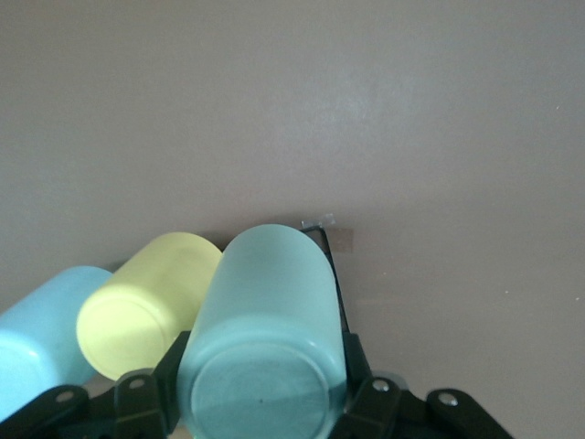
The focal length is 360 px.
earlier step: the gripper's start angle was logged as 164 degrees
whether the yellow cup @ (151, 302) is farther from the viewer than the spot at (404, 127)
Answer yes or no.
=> no
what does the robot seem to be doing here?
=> it seems to be handling some plastic cups with its gripper.
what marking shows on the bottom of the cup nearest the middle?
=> there's a round ring outline on its base.
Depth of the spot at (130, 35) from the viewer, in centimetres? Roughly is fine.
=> 32
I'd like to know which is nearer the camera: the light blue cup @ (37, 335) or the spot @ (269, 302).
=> spot @ (269, 302)
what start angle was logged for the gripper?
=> 164 degrees
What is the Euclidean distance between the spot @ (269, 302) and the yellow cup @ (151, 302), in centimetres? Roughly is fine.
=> 9
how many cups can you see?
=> there are three cups.
